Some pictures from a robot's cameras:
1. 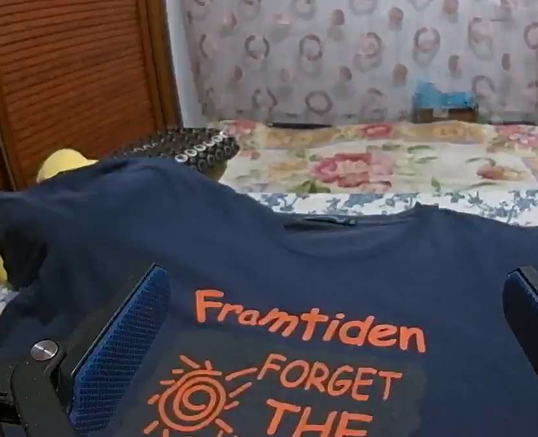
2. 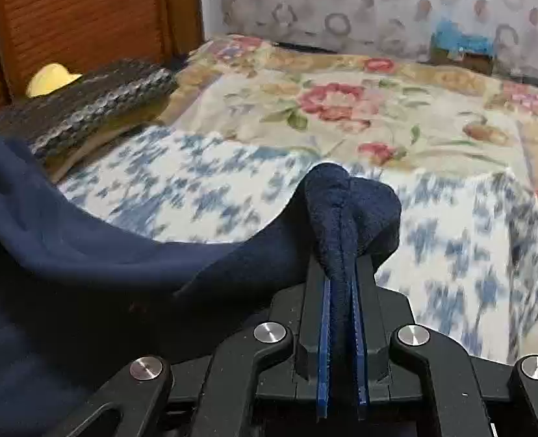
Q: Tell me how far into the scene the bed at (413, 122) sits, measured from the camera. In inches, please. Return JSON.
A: {"estimate_in": 41.9}
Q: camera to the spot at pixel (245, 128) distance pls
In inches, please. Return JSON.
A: {"estimate_in": 42.7}
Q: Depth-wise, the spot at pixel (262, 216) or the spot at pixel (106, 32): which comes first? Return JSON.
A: {"estimate": "spot at pixel (262, 216)"}
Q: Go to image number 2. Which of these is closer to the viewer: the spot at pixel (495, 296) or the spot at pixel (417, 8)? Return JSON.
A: {"estimate": "spot at pixel (495, 296)"}
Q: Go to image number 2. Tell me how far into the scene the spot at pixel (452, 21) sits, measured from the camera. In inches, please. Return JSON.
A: {"estimate_in": 67.3}
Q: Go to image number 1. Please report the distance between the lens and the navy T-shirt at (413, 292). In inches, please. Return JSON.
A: {"estimate_in": 12.9}
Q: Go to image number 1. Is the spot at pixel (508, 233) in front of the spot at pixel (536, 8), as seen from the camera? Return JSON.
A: {"estimate": true}
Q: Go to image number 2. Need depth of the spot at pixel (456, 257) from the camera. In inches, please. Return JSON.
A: {"estimate_in": 13.3}
